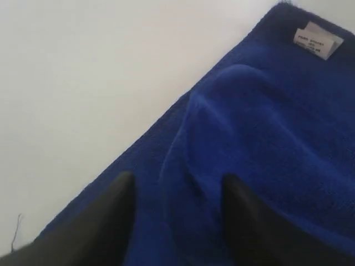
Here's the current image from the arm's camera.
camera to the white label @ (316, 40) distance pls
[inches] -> 7.4 in
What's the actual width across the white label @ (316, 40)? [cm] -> 1.7 cm
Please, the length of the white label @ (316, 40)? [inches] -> 1.1 in
